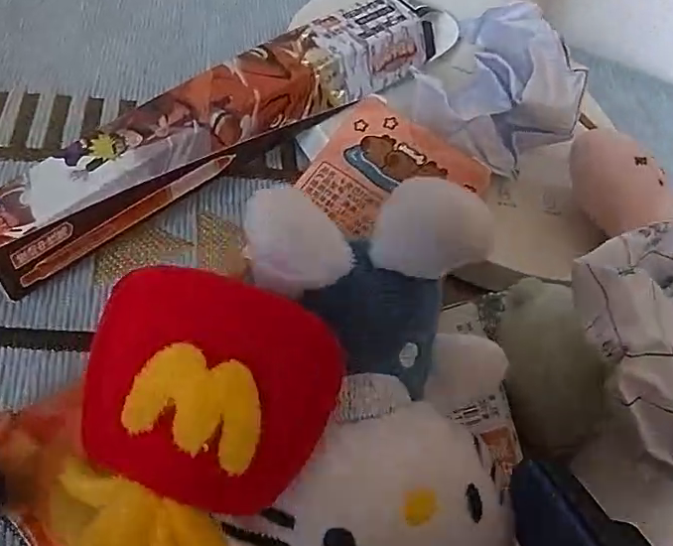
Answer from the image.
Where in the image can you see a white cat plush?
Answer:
(386,541)
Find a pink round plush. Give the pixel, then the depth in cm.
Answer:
(619,174), 16.8 centimetres
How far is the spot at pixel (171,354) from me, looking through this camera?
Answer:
Roughly 8.1 centimetres.
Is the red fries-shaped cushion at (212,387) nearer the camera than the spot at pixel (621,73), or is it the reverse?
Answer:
The red fries-shaped cushion at (212,387).
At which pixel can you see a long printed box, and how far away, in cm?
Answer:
(198,139), 14.4 centimetres
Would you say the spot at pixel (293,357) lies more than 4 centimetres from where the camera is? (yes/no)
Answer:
Yes.
